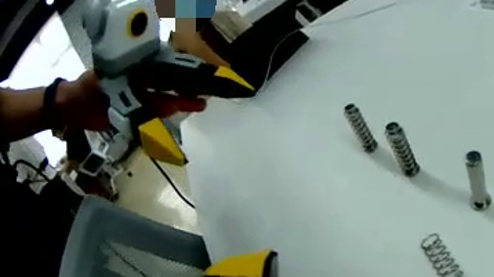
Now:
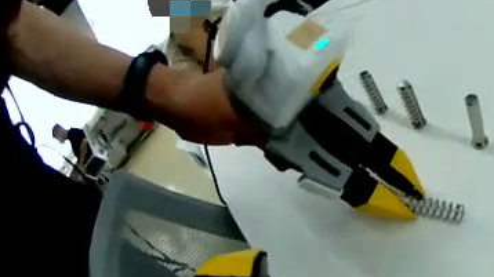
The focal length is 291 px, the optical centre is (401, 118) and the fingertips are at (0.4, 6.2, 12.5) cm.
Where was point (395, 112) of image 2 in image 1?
[385, 152]
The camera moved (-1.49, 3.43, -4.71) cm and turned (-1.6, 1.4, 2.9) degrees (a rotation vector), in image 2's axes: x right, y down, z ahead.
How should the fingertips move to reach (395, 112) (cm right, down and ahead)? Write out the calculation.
Same point in image 1: (385, 152)
Lens distortion: small
Corrected for the turn = (385, 152) rotated by (1.6, -1.4, -2.9) degrees = (379, 145)
Disparity in y = 145 − 112 = 33 px
Pixels from centre = 145 − 118 = 27 px
Depth = (focal length × move down − pixels from centre × move ahead) / disparity = (291 × 3.43 − 27 × (-4.71)) / 33 = (998.13 − (-127.17)) / 33 = 1125.3 / 33 = 34.1 cm
Right of the camera = (x − centre x) × depth / focal length = (395 − 401) × 34.1 / 291 = -0.7 cm
Down from the camera = (y − centre y) × depth / focal length = (112 − 118) × 34.1 / 291 = -0.7 cm
Offset = (right, down, depth) − fingertips = (-0.7, -0.7, 34.1) − (0.4, 6.2, 12.5) = (-1.1, -6.9, 21.6) cm
Between the fingers? no
